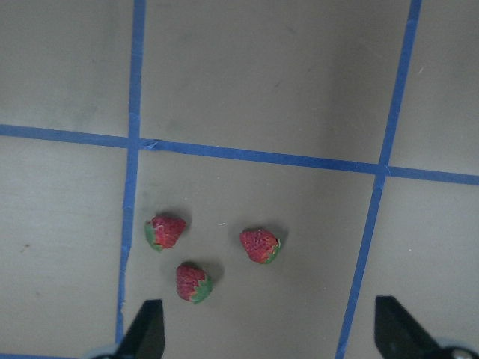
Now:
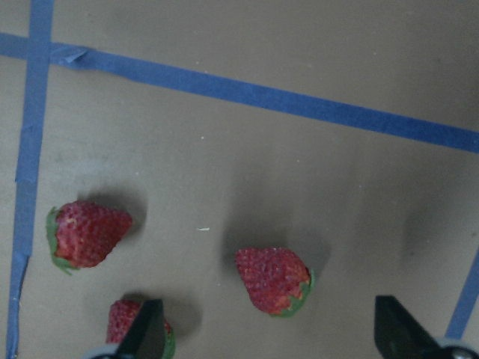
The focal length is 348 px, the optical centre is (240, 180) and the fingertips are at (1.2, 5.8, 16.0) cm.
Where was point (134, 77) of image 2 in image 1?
[182, 151]
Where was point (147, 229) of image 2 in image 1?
[192, 226]
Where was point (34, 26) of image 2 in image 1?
[130, 131]
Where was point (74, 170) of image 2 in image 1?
[153, 200]
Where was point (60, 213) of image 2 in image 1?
[154, 223]
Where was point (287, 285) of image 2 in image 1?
[266, 247]
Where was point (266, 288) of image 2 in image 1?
[256, 249]
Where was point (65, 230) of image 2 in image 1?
[158, 231]
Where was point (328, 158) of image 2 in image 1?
[283, 182]
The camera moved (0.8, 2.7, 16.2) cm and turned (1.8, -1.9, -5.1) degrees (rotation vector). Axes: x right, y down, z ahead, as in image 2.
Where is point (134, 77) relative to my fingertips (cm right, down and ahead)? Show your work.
In image 1: (182, 151)
Lens distortion: small
With the camera's turn undone = (182, 151) rotated by (-1.8, 1.9, 5.1) degrees = (196, 158)
Parallax in y = 158 - 77 = 81 px
Pixels from centre = 158 - 180 = -22 px
Depth = (focal length * move down - pixels from centre * move ahead) / parallax = (348 * 2.7 - (-22) * 16.2) / 81 = (939.6 - (-356.4)) / 81 = 1296 / 81 = 16.0 cm
Right of the camera = (x - centre x) * depth / focal length = (134 - 240) * 16.0 / 348 = -4.9 cm
Down from the camera = (y - centre y) * depth / focal length = (77 - 180) * 16.0 / 348 = -4.7 cm
Offset = (right, down, depth) - fingertips = (-4.9, -4.7, 16.0) - (1.2, 5.8, 16.0) = (-6.1, -10.5, 0.0) cm
Would closing now pinch that exact spot? no
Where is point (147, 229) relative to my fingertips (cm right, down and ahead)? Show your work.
In image 1: (192, 226)
Lens distortion: small
With the camera's turn undone = (192, 226) rotated by (-1.8, 1.9, 5.1) degrees = (199, 233)
Parallax in x = 199 - 147 = 52 px
Pixels from centre = 199 - 240 = -41 px
Depth = (focal length * move right - pixels from centre * move ahead) / parallax = (348 * 0.8 - (-41) * 16.2) / 52 = (278.4 - (-664.2)) / 52 = 942.6 / 52 = 18.1 cm
Right of the camera = (x - centre x) * depth / focal length = (147 - 240) * 18.1 / 348 = -4.8 cm
Down from the camera = (y - centre y) * depth / focal length = (229 - 180) * 18.1 / 348 = 2.5 cm
Offset = (right, down, depth) - fingertips = (-4.8, 2.5, 18.1) - (1.2, 5.8, 16.0) = (-6.0, -3.3, 2.1) cm
Would closing now pinch that exact spot? no
